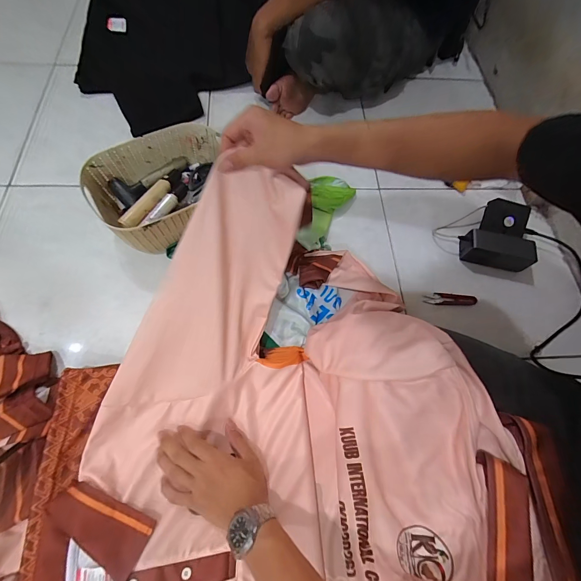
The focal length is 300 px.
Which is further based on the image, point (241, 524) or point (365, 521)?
point (365, 521)

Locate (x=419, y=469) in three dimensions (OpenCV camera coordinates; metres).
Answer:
(0.162, 0.225, 0.380)

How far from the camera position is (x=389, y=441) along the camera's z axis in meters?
0.392

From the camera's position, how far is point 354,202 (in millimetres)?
667

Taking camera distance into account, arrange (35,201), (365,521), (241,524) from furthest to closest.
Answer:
(35,201), (365,521), (241,524)

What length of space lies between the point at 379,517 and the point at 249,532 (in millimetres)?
176

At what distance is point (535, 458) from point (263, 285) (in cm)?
39.8

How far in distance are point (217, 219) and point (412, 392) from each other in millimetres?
357

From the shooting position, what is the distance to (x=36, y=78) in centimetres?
72.3

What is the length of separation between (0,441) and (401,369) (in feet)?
1.795

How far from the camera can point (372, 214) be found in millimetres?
669

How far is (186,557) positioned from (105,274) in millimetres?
461

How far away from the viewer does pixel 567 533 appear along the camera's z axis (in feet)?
1.023

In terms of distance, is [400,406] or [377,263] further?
[377,263]

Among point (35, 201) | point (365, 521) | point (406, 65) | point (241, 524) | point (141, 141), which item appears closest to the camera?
point (241, 524)

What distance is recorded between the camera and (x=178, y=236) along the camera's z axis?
0.554 metres

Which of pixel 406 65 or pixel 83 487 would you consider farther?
pixel 406 65

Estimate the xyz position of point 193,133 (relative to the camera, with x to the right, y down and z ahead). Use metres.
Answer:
(-0.192, -0.310, 0.598)

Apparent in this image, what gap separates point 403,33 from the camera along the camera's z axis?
2.225 feet

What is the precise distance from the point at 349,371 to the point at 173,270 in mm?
297

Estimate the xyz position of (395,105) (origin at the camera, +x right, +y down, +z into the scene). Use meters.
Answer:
(0.295, -0.520, 0.852)

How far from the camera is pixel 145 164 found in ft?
1.989

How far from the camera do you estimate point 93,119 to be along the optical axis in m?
0.719
